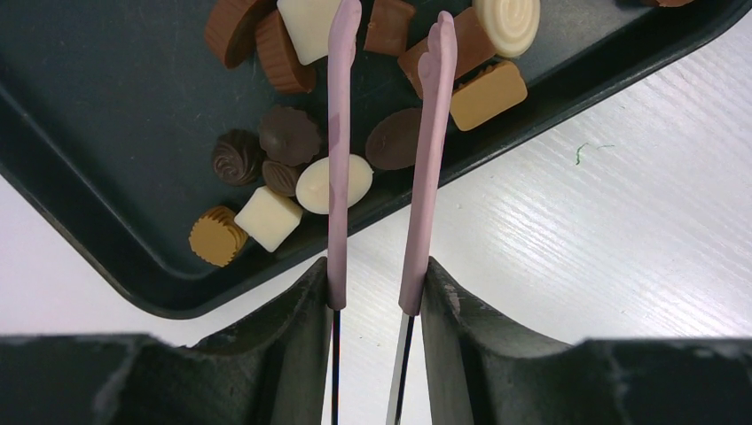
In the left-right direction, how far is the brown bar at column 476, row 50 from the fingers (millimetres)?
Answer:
41 millimetres right.
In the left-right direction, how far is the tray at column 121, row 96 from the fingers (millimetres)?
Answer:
136 millimetres left.
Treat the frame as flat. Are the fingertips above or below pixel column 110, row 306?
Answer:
Above.
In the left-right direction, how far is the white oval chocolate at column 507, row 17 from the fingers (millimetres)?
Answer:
52 millimetres right.
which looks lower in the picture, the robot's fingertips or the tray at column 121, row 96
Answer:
The robot's fingertips.
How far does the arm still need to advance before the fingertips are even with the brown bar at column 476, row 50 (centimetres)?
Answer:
6.9 centimetres.
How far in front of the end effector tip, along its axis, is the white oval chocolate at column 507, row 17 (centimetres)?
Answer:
7.5 centimetres.
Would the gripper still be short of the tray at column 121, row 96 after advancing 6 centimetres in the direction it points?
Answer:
Yes.
